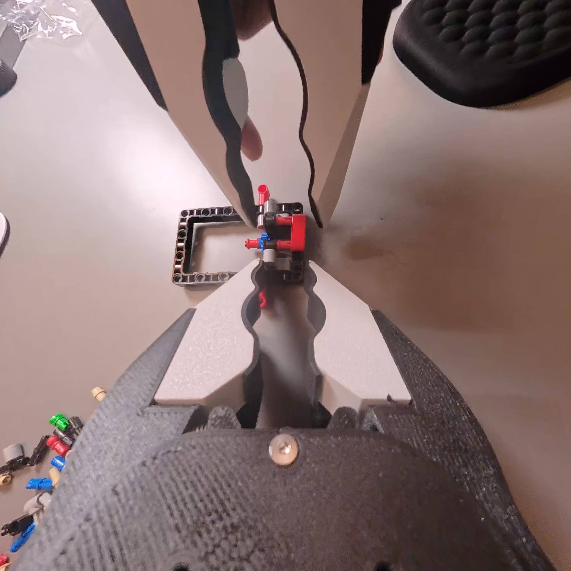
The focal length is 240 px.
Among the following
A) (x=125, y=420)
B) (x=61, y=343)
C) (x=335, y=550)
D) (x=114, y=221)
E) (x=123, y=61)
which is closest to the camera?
(x=335, y=550)

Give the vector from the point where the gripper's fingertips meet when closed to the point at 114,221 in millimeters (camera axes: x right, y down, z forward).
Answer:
(-140, -38, 43)

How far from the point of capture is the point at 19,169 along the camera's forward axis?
0.759 feet

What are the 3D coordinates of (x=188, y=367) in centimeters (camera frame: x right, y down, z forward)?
(-2.9, 2.4, 7.2)

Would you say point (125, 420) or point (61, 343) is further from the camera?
point (61, 343)

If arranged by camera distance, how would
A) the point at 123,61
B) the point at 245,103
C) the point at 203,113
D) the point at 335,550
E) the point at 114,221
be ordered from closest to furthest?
the point at 335,550, the point at 203,113, the point at 245,103, the point at 114,221, the point at 123,61

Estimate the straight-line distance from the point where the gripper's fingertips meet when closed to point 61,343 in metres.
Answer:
0.171

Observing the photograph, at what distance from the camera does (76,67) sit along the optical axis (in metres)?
0.266

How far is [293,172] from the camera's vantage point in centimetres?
18.4

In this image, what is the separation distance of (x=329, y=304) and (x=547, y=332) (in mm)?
128

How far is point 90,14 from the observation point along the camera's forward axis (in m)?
0.287

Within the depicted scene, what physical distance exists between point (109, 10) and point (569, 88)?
0.277m

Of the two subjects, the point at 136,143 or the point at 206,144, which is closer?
the point at 206,144

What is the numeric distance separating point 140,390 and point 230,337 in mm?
29

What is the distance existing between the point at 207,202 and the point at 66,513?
18.1cm

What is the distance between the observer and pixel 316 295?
103mm

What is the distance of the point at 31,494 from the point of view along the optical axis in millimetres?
144

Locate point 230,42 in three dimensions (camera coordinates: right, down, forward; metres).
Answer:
(-0.023, -0.099, 0.097)

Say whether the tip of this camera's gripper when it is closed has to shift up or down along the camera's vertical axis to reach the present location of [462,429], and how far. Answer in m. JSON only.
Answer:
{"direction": "down", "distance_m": 0.049}

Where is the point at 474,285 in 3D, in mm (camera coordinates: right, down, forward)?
(112, 0, 141)

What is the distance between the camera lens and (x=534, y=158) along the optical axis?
158mm

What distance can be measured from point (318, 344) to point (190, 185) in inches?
7.00

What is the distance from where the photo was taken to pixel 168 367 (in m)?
0.072

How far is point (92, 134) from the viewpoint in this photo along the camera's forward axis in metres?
0.230

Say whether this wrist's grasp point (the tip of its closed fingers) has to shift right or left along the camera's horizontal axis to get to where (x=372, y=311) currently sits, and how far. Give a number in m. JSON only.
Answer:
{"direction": "right", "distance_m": 0.034}

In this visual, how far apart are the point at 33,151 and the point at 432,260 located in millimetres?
370
